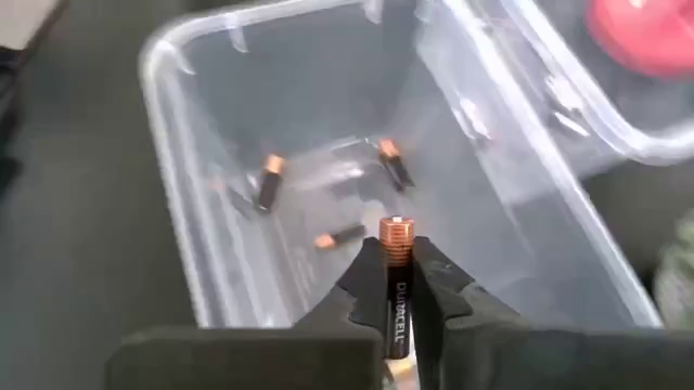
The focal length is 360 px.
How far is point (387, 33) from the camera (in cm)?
24.2
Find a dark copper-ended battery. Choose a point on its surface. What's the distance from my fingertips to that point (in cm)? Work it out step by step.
Where the fingertips would meet: pixel (382, 257), depth ~ 10.9 cm
Dark copper-ended battery: pixel (271, 179), depth ~ 31.9 cm
Ahead = object depth - fingertip depth = 31.9 - 10.9 = 21.0 cm
Right of the fingertips ~ -7.9 cm
Down from the fingertips ~ -3.4 cm
Distance = sqrt(ahead**2 + right**2 + down**2) = sqrt(21.0**2 + (-7.9)**2 + (-3.4)**2) = 22.7 cm
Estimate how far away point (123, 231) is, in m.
0.296
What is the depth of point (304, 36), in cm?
22.2
